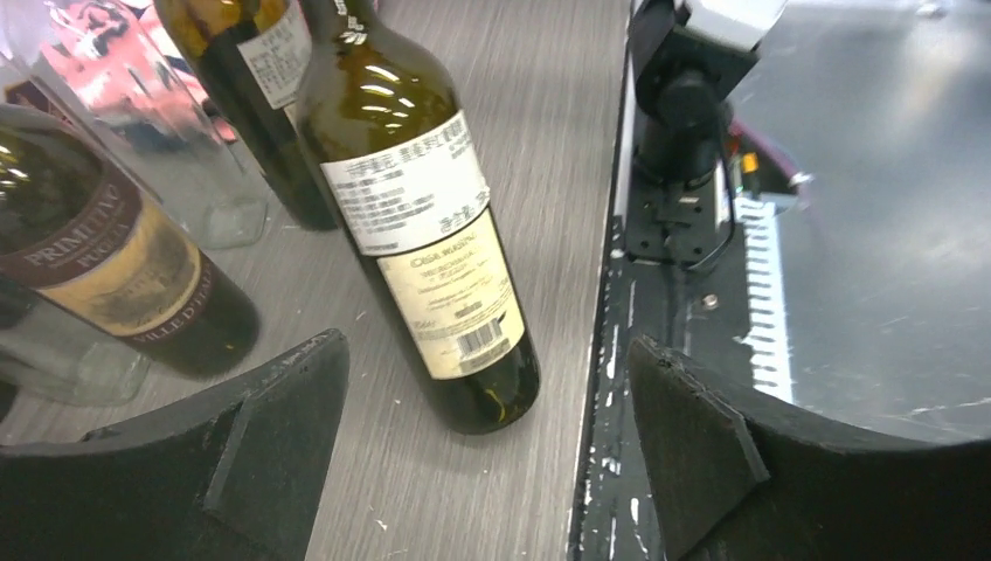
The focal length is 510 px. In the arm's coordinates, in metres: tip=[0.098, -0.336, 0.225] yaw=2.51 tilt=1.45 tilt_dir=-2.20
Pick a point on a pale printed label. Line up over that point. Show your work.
Pale printed label: pixel (449, 283)
Going straight down, the gripper lands at: (514, 487)
Gap right in the image ≈ -0.023 m
Gap up in the image ≈ 0.062 m
Image right, in the arm's axes = (cos(yaw), sin(yaw)) = (cos(2.51), sin(2.51)) = (-0.807, 0.590)
Image up, in the arm's axes = (-sin(yaw), cos(yaw)) = (-0.590, -0.807)
Move = gap right × image right + gap up × image up = -0.023 × (-0.807, 0.590) + 0.062 × (-0.590, -0.807) = (-0.018, -0.064) m
New position = tip + move = (0.098, -0.336) + (-0.018, -0.064) = (0.080, -0.400) m
Distance to move = √((-0.018)² + (-0.064)²) = 0.066 m
Already lined up (within 0.02 m)? 0.066 ≥ 0.02, so no
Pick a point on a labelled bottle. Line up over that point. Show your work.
Labelled bottle: pixel (238, 37)
Going straight down, the gripper lands at: (514, 487)
Gap right in the image ≈ -0.142 m
Gap up in the image ≈ 0.202 m
Image right, in the arm's axes = (cos(yaw), sin(yaw)) = (cos(2.51), sin(2.51)) = (-0.807, 0.590)
Image up, in the arm's axes = (-sin(yaw), cos(yaw)) = (-0.590, -0.807)
Move = gap right × image right + gap up × image up = -0.142 × (-0.807, 0.590) + 0.202 × (-0.590, -0.807) = (-0.005, -0.247) m
New position = tip + move = (0.098, -0.336) + (-0.005, -0.247) = (0.093, -0.583) m
Distance to move = √((-0.005)² + (-0.247)²) = 0.247 m
Already lined up (within 0.02 m)? 0.247 ≥ 0.02, so no
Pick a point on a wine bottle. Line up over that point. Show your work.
Wine bottle: pixel (94, 250)
Going straight down, the gripper lands at: (514, 487)
Gap right in the image ≈ -0.198 m
Gap up in the image ≈ 0.082 m
Image right, in the arm's axes = (cos(yaw), sin(yaw)) = (cos(2.51), sin(2.51)) = (-0.807, 0.590)
Image up, in the arm's axes = (-sin(yaw), cos(yaw)) = (-0.590, -0.807)
Move = gap right × image right + gap up × image up = -0.198 × (-0.807, 0.590) + 0.082 × (-0.590, -0.807) = (0.111, -0.183) m
New position = tip + move = (0.098, -0.336) + (0.111, -0.183) = (0.209, -0.519) m
Distance to move = √(0.111² + (-0.183)²) = 0.214 m
Already lined up (within 0.02 m)? 0.214 ≥ 0.02, so no
